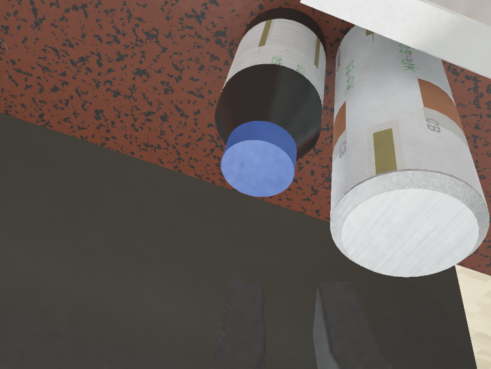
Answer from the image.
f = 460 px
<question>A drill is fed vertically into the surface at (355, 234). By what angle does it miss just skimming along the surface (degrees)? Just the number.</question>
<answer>90</answer>
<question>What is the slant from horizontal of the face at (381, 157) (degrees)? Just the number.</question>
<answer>90</answer>
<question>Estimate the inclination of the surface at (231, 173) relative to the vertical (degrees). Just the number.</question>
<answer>90</answer>
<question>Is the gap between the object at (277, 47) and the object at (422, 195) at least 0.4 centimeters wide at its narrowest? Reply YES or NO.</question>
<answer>YES</answer>
